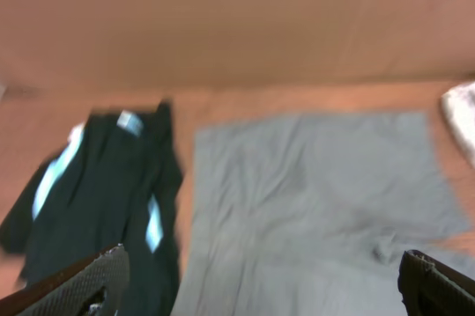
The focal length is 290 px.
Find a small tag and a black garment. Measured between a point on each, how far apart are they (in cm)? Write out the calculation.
Small tag: pixel (129, 123), depth ≈ 60.6 cm
Black garment: pixel (122, 168), depth ≈ 55.2 cm
Difference across the image ≈ 9.4 cm
Depth difference = 60.6 − 55.2 = 5.4 cm
Straight-line distance = √(difference across the image² + depth difference²) = √(9.4² + 5.4²) = 10.8 cm
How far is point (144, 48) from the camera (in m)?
0.552
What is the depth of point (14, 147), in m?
0.605
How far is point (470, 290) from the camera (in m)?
0.066
